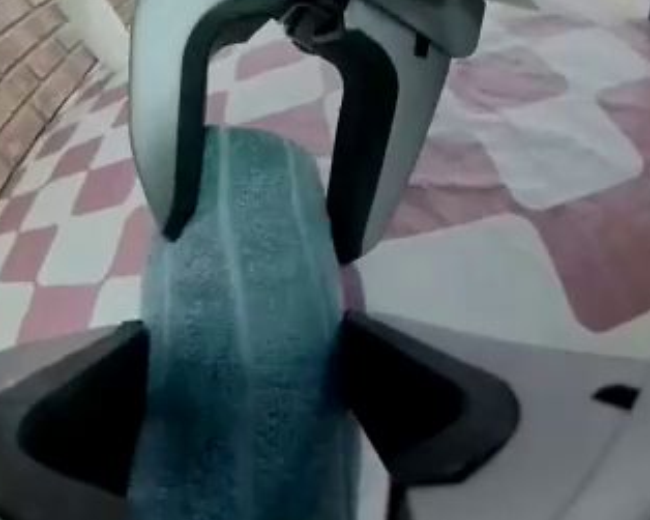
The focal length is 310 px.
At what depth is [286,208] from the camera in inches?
3.94

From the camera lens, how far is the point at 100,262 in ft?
0.666

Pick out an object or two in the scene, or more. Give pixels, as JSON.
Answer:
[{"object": "roll", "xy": [247, 456]}]

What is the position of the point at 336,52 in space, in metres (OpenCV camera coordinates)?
(0.009, -0.086, 0.115)

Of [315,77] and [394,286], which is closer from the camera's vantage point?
[394,286]

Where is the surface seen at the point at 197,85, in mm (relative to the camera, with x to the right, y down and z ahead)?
(-45, -62, 94)

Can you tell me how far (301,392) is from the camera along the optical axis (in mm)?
76

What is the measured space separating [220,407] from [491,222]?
14.7 centimetres

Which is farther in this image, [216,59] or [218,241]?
[216,59]

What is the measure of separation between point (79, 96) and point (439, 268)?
0.622 m

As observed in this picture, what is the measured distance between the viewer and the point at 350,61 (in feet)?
0.380

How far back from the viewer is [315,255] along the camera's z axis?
0.353 feet

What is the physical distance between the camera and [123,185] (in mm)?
239

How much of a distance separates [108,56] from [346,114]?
52.4 centimetres

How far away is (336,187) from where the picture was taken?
5.49 inches

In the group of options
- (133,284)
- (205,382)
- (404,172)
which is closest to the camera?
(205,382)

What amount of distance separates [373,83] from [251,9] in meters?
0.059

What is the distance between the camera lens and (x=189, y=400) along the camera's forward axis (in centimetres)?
7.4
